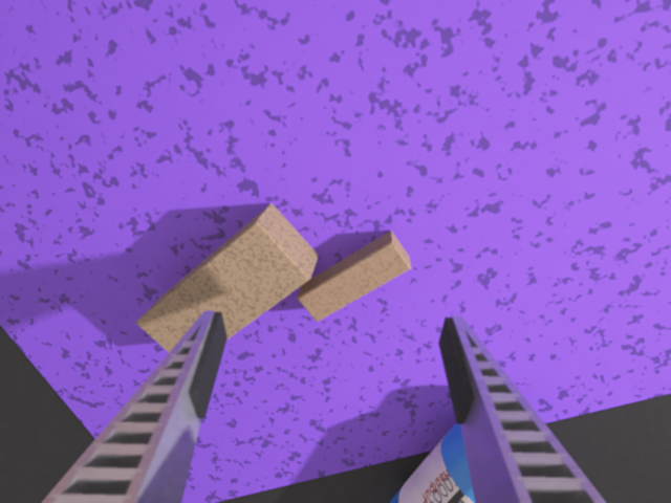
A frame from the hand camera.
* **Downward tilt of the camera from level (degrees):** 67
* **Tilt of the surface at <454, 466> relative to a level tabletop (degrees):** 64
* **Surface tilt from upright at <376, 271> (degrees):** 90
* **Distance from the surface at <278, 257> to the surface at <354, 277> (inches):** 1.6
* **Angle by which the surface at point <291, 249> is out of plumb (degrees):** 1
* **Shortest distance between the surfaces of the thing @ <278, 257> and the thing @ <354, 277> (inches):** 0.3
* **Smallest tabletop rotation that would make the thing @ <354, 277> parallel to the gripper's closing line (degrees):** 37
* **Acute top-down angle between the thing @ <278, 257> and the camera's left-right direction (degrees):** 40
